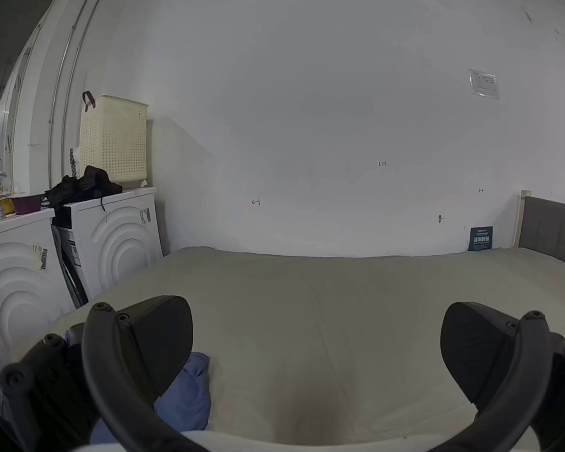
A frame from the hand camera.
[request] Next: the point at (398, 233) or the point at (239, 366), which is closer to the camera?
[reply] point at (239, 366)
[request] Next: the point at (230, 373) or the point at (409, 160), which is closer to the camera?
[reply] point at (230, 373)
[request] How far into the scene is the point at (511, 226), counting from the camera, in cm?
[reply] 89.1
